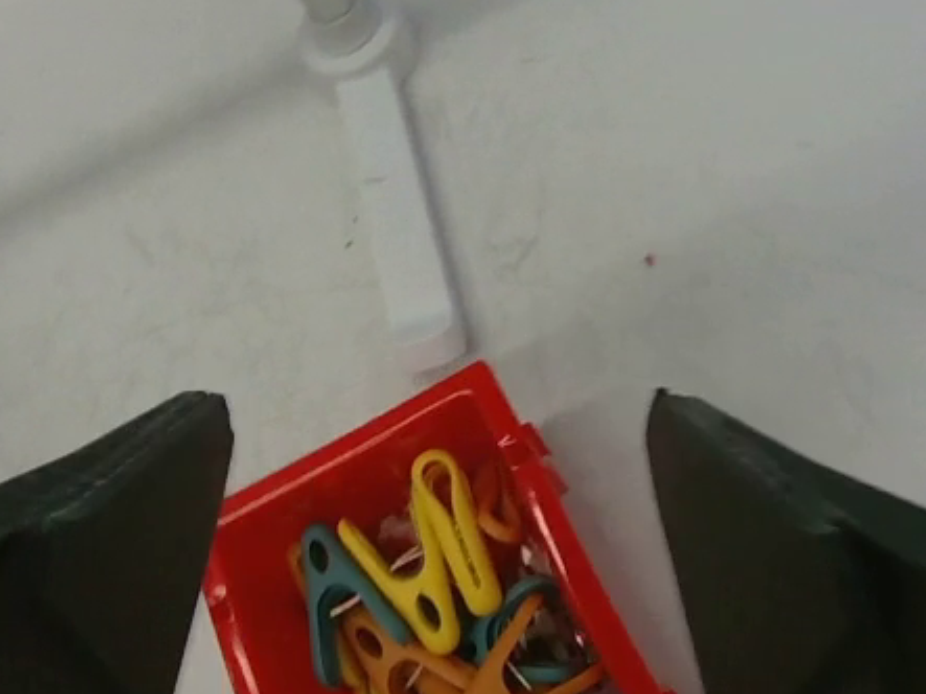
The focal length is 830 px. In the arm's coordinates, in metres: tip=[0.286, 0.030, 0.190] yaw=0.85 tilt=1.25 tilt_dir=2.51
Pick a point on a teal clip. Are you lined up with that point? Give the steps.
Teal clip: at (333, 575)
Where the gripper would land if lowered straight down: (522, 489)
Gap right in the picture ≈ -0.072 m
Gap up in the picture ≈ -0.024 m
Picture right, in the arm's axes = (cos(yaw), sin(yaw)) = (cos(0.85), sin(0.85)) = (0.660, 0.751)
Picture up, in the arm's axes = (-sin(yaw), cos(yaw)) = (-0.751, 0.660)
Move = gap right × picture right + gap up × picture up = -0.072 × (0.660, 0.751) + (-0.024) × (-0.751, 0.660) = (-0.029, -0.070) m
New position = tip + move = (0.286, 0.030) + (-0.029, -0.070) = (0.257, -0.040) m
Distance to move = √((-0.029)² + (-0.070)²) = 0.076 m
Lined up (within 0.02 m)? 0.076 ≥ 0.02, so no
